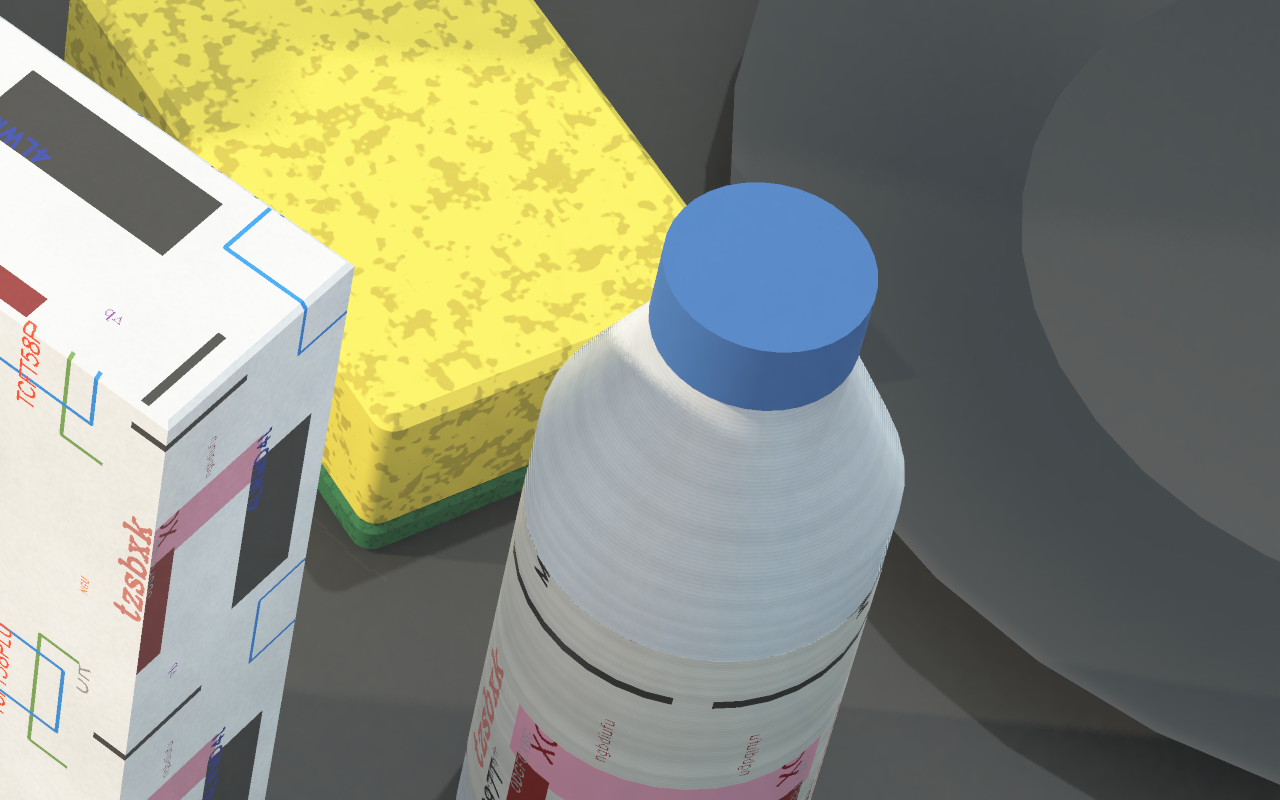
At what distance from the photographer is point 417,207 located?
886 mm

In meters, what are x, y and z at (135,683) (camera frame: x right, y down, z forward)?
(-0.066, 0.037, 0.723)

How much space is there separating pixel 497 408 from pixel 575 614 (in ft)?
0.309

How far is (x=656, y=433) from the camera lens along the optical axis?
761 millimetres

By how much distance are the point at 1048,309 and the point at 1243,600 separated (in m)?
0.068

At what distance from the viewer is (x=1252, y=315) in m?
0.939

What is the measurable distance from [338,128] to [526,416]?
5.8cm

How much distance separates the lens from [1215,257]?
3.102 ft

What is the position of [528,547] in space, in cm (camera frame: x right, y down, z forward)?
(-1.6, 2.1, 79.0)

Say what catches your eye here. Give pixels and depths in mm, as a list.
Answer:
- bottle (698, 525): 763 mm

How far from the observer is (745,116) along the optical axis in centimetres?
93.1

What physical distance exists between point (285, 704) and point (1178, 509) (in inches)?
6.09

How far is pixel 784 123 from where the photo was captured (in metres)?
0.934

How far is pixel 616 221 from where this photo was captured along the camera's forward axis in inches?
35.06

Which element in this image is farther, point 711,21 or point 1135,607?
point 711,21

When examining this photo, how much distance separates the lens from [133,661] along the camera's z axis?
0.719m

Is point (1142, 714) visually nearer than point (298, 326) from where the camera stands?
No

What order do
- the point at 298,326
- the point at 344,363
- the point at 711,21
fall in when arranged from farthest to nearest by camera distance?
the point at 711,21 → the point at 344,363 → the point at 298,326
